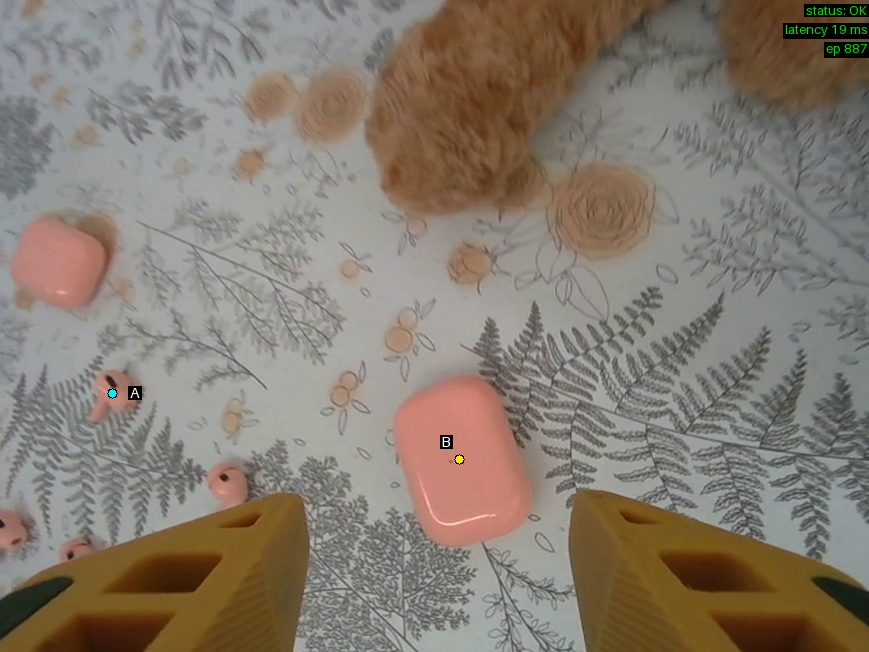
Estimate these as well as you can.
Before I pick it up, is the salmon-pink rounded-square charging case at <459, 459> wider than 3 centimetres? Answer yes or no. Yes.
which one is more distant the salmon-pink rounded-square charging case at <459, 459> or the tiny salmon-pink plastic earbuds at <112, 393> The tiny salmon-pink plastic earbuds.
